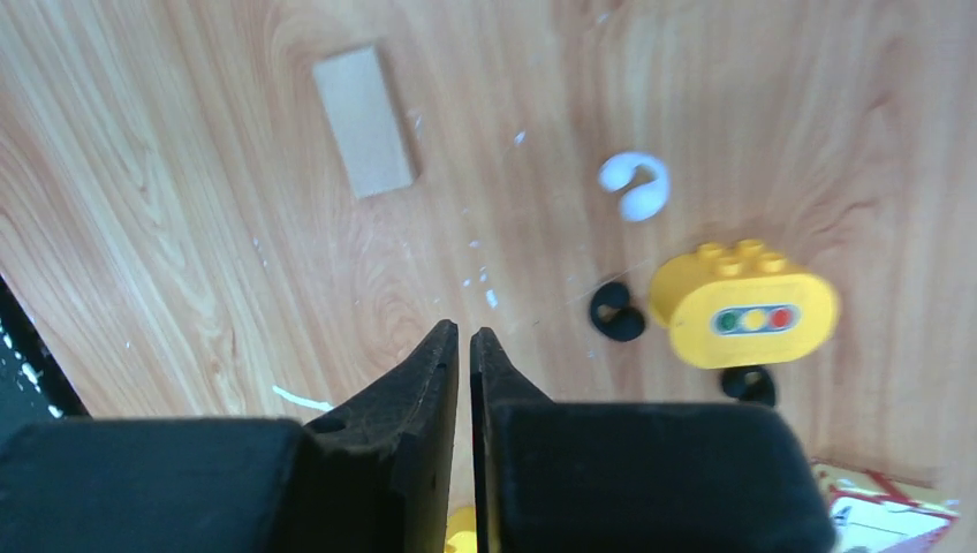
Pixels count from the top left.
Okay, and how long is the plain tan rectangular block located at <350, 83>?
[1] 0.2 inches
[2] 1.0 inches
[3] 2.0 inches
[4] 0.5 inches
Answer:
[3]
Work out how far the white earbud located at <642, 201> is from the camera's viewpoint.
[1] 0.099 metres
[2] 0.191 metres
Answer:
[2]
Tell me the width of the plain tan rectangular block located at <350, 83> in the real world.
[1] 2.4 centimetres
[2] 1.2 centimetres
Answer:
[1]
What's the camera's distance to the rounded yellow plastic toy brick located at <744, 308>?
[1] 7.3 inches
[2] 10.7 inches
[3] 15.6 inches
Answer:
[1]
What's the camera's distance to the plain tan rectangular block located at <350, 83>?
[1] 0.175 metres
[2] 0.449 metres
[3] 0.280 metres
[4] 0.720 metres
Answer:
[1]
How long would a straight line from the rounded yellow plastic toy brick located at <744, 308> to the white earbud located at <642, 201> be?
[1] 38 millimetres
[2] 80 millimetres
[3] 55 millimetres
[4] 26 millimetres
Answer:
[3]
